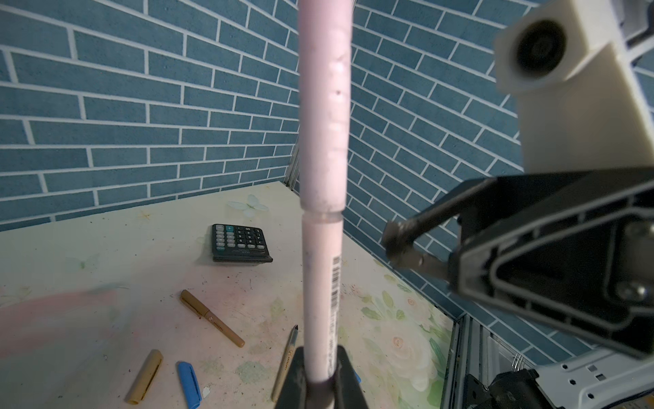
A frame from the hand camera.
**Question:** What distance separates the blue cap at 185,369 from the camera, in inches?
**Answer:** The blue cap at 185,369 sits about 12.5 inches away.

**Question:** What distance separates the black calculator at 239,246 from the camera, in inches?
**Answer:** The black calculator at 239,246 sits about 20.0 inches away.

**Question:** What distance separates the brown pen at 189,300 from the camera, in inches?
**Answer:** The brown pen at 189,300 sits about 15.4 inches away.

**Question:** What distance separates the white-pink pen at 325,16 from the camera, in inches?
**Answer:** The white-pink pen at 325,16 sits about 2.0 inches away.

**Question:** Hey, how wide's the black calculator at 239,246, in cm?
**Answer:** My estimate is 11.8 centimeters.

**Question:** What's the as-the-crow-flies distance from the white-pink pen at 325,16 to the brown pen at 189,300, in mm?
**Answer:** Just about 437 millimeters.

